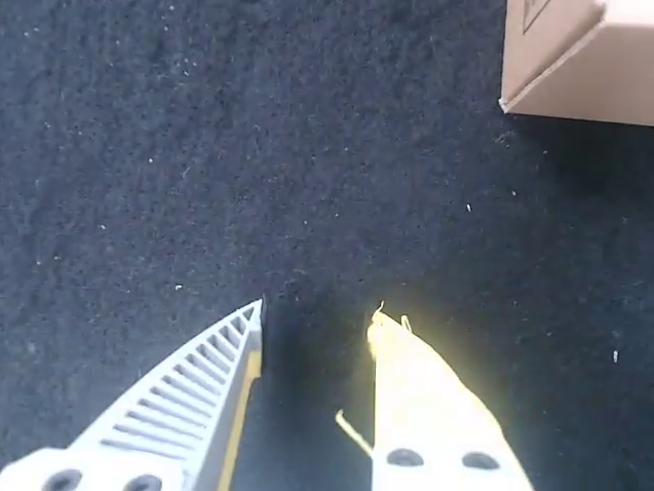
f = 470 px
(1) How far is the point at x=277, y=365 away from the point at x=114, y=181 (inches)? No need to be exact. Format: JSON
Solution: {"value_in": 3}
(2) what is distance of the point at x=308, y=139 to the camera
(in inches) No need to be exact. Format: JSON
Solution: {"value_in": 6}
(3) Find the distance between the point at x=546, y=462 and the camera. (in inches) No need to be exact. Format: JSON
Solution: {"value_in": 5}
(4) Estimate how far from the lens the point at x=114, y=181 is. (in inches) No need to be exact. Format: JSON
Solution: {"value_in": 5}
